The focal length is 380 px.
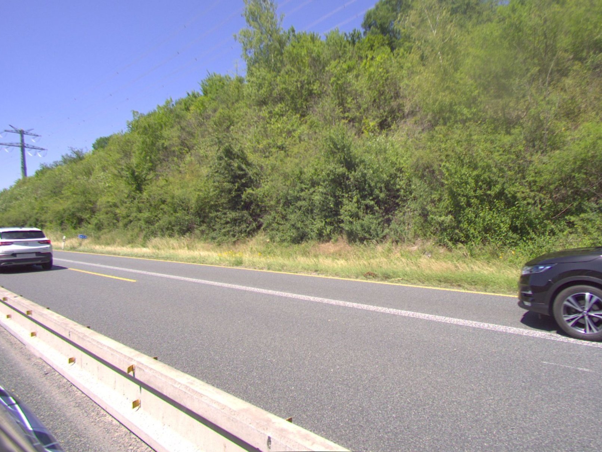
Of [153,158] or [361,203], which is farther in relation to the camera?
[153,158]

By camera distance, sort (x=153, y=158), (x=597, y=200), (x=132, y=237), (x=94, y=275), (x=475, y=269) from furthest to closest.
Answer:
(x=153, y=158) > (x=132, y=237) > (x=94, y=275) > (x=597, y=200) > (x=475, y=269)

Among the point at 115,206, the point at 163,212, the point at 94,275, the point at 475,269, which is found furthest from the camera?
the point at 115,206

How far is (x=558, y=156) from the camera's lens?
10.5m

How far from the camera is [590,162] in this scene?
31.6 feet

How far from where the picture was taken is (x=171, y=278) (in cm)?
1165

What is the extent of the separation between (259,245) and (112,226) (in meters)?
19.8

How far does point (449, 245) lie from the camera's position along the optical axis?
1202 cm

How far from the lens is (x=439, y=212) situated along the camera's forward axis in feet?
42.4

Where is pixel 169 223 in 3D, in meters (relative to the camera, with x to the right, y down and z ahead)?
(-8.49, -0.18, 24.81)

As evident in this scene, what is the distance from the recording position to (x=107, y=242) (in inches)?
1194

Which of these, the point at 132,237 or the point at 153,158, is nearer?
the point at 132,237

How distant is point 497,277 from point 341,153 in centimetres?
848

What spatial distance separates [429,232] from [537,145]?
4.32 metres

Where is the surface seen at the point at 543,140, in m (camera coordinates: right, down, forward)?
(8.96, -3.05, 13.45)

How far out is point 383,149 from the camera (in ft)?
47.3

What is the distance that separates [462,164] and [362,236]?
173 inches

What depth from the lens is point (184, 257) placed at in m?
18.2

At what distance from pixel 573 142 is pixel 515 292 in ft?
15.8

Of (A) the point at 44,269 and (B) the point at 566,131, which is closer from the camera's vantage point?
(B) the point at 566,131

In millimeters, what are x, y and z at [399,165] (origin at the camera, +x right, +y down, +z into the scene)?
(4001, -2366, 15069)

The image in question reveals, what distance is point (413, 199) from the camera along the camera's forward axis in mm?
14574

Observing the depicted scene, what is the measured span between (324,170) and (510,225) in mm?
7698
